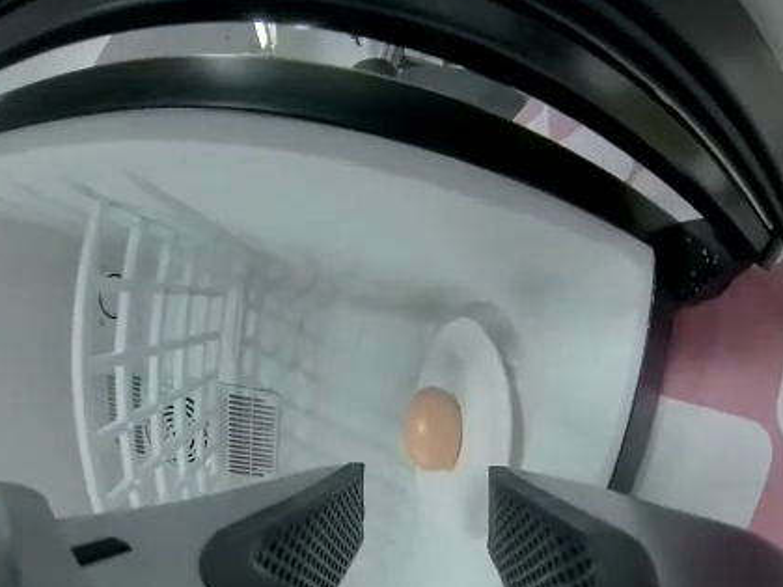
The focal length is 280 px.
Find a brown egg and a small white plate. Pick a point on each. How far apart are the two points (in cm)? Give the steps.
Brown egg: pixel (431, 427), depth ~ 18.5 cm
Small white plate: pixel (480, 354), depth ~ 17.1 cm
Gap across the image ~ 5.8 cm
Depth gap = 18.5 - 17.1 = 1.4 cm
Total distance = sqrt(gap across the image**2 + depth gap**2) = sqrt(5.8**2 + 1.4**2) = 6.0 cm
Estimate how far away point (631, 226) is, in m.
0.086
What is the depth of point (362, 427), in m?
0.282
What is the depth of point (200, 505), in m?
0.060
